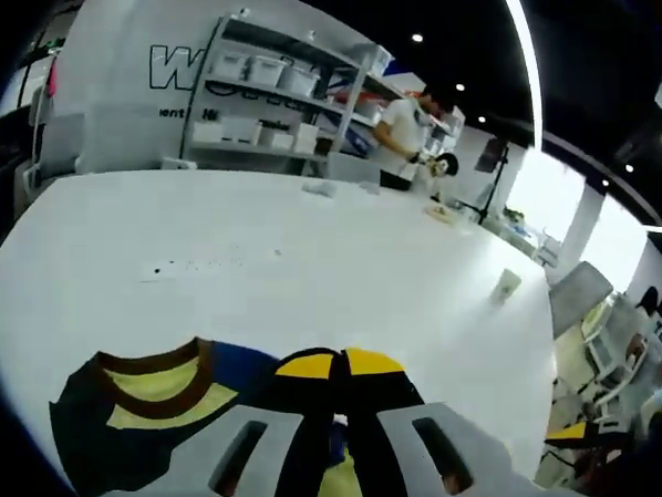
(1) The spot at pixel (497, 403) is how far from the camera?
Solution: The depth is 0.7 ft.
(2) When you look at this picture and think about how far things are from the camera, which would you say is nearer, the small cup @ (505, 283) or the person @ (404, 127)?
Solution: The small cup is in front.
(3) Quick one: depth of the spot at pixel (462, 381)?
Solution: Depth: 0.9 ft.
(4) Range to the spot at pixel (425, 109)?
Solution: Looks like 4.5 ft.
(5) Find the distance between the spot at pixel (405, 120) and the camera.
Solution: About 4.5 ft from the camera.
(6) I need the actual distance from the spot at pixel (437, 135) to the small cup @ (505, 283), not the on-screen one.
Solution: Approximately 13.7 ft.
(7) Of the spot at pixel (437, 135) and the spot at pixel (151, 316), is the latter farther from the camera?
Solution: No
